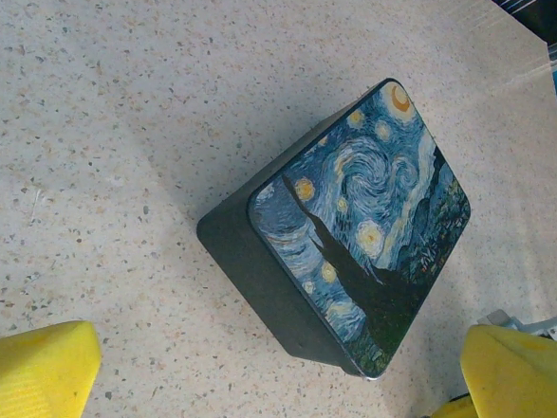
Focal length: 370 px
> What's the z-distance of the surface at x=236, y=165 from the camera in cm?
27.0
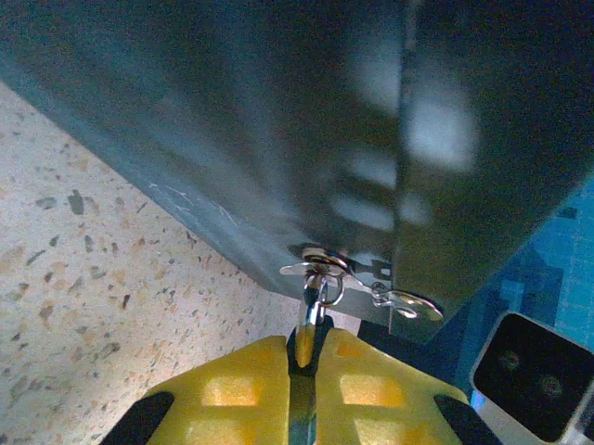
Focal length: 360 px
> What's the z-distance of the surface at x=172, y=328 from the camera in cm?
10.9
